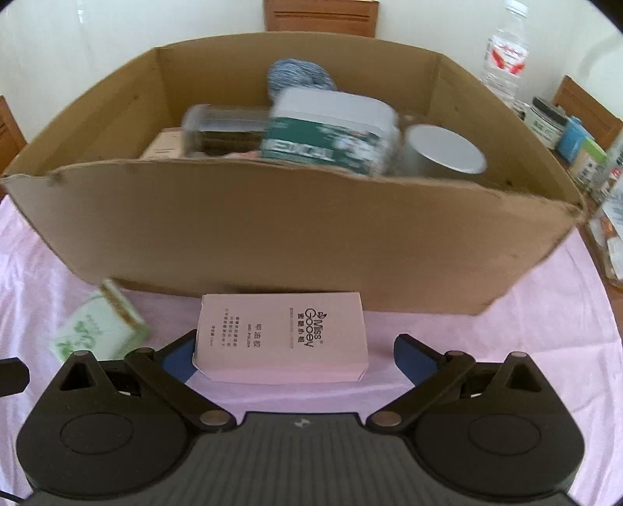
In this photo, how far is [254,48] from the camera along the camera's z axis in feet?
0.681

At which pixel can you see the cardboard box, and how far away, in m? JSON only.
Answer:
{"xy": [295, 233], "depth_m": 0.100}

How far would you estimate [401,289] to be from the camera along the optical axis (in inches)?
5.19

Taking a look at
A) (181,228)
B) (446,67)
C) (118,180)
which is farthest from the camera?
(446,67)

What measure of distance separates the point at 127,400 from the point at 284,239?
7.4 centimetres

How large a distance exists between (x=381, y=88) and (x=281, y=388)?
267mm

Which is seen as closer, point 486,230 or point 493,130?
point 486,230

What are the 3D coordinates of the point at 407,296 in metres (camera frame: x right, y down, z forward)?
(0.054, 0.016, 0.140)

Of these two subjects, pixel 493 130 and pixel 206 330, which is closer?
pixel 206 330

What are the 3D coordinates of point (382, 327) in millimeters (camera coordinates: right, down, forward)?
(46, 35, 158)

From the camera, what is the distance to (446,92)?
0.202 m

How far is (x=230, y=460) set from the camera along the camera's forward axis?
0.043m

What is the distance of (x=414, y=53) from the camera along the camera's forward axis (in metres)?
0.198

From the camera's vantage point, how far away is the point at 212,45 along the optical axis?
20.3cm

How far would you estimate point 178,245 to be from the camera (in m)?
0.113

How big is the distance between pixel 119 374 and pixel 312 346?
0.241 ft

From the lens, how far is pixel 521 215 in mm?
82

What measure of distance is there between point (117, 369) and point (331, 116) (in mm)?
135
